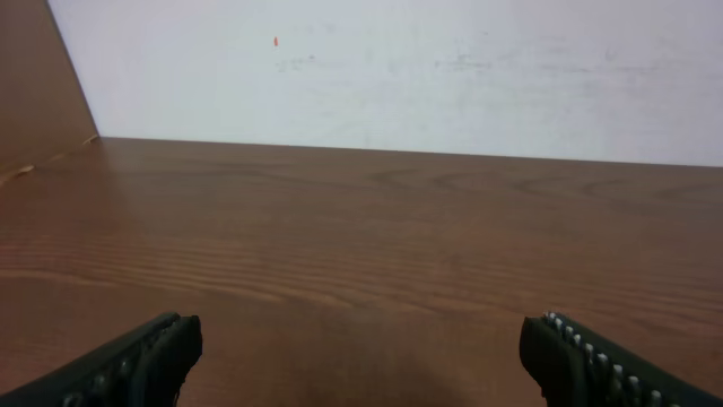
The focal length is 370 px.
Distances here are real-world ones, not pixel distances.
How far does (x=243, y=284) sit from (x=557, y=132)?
1.671 feet

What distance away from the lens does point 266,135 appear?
628mm

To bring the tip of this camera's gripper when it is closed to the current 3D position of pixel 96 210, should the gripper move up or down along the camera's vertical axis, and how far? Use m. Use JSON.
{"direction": "up", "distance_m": 0.025}

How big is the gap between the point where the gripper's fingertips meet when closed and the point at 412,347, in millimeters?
211

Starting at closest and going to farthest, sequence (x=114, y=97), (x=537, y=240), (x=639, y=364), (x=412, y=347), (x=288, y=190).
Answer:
(x=639, y=364)
(x=412, y=347)
(x=537, y=240)
(x=288, y=190)
(x=114, y=97)

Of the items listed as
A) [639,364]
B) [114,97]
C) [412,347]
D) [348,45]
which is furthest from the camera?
[114,97]

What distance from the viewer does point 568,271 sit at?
1.191ft

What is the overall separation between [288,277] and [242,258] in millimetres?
60

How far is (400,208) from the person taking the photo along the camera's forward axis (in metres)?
0.46

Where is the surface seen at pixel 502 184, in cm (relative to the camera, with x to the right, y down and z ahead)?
(19.5, -2.7, 51.8)

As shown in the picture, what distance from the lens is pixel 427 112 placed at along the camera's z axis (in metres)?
0.58

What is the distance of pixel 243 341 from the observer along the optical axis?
0.951 feet

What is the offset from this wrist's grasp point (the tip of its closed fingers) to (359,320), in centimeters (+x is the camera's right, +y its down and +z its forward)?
(-0.3, 6.5, 21.5)

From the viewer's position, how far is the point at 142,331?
0.07 metres

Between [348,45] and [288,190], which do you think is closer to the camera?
[288,190]

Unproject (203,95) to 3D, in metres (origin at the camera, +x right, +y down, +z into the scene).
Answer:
(-0.265, -0.179, 0.604)

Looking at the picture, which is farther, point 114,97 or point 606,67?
point 114,97

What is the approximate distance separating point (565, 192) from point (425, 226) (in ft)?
0.72

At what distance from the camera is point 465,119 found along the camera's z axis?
577 millimetres

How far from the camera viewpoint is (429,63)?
1.775 ft

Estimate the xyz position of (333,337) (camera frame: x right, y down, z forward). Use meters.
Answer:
(-0.024, 0.107, 0.295)

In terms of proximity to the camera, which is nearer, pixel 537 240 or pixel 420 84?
pixel 537 240

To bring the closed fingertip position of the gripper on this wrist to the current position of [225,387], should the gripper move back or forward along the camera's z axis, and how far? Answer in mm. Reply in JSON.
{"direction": "forward", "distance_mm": 162}

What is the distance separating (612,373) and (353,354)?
23.5 cm

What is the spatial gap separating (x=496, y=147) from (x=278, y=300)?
0.43 m

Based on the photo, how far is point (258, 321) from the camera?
30.7 cm

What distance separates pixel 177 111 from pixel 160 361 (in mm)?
637
